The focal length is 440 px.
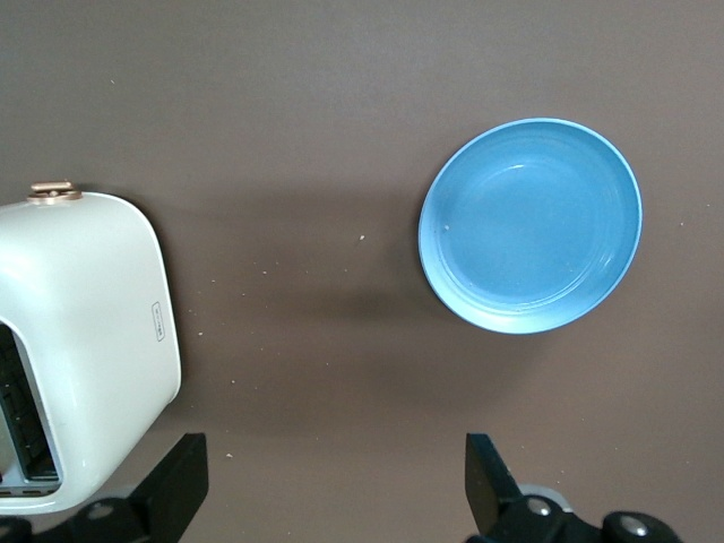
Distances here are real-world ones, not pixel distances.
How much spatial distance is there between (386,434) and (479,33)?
0.413 m

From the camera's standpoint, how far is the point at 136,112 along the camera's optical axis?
1.277 ft

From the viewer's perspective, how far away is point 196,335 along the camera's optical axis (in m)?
0.461

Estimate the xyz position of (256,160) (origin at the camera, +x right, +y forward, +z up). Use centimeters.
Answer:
(-10.0, 40.1, 10.6)

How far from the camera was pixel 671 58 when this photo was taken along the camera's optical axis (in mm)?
368

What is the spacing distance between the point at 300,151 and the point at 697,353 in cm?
45.8

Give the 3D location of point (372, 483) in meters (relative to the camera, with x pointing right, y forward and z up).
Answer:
(0.008, 0.522, -0.248)

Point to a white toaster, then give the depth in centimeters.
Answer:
(85, 339), 30.7 centimeters

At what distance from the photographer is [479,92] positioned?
0.379 meters

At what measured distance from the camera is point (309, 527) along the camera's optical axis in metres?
0.546

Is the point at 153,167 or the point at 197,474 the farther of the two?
the point at 153,167

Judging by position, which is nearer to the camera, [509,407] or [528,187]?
[528,187]

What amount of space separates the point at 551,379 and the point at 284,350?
0.289 metres

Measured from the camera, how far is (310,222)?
420mm

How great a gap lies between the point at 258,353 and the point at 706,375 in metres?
0.480

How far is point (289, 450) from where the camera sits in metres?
0.508

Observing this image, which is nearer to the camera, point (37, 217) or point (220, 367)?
point (37, 217)

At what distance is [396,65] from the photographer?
374mm
